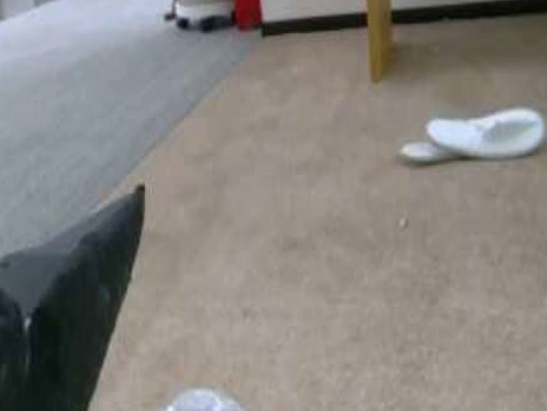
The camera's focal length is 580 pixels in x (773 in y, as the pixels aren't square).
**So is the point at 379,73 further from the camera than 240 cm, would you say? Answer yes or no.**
No.

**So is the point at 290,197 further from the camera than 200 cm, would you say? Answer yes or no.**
No.

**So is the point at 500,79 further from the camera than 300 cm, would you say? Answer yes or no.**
No.

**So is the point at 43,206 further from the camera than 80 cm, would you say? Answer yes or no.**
Yes.

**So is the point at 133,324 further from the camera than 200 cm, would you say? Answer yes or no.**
No.

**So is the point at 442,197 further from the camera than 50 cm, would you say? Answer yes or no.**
Yes.

